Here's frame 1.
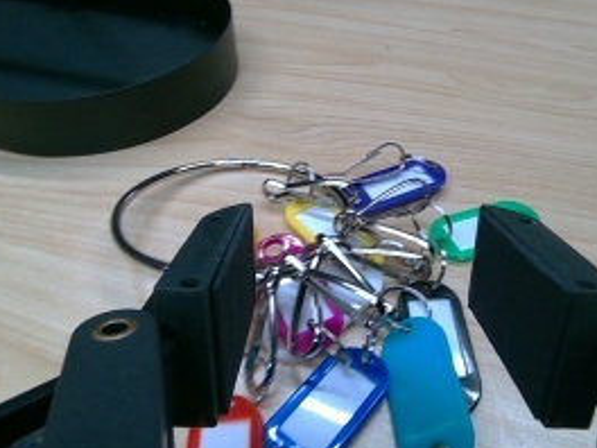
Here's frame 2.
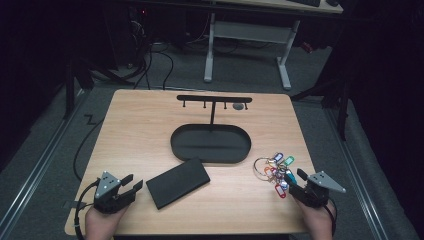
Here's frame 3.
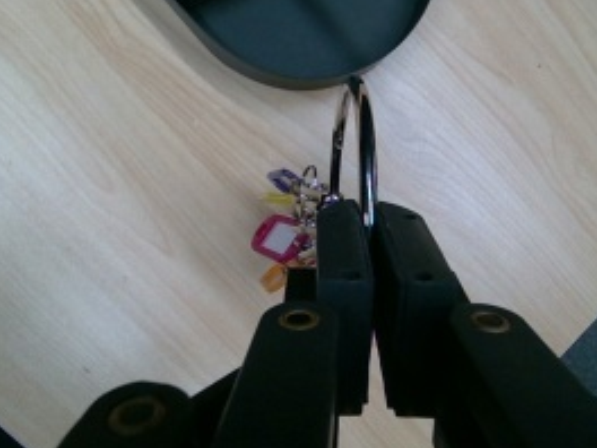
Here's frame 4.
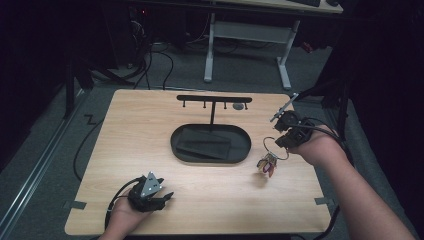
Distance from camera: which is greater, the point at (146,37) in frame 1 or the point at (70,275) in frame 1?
The point at (146,37) in frame 1
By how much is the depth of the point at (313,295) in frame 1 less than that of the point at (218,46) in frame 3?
4.2 inches
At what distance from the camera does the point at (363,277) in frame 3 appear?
3.2 inches
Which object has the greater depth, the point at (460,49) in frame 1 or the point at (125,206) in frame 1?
The point at (460,49) in frame 1
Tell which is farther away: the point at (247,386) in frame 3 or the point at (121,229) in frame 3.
The point at (121,229) in frame 3
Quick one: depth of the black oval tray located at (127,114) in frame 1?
8.9 inches
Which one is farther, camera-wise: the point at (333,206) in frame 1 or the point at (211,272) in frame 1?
The point at (333,206) in frame 1
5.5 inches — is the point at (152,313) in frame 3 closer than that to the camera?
No
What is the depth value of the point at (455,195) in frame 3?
12.2 inches
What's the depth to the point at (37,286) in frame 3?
11.1 inches
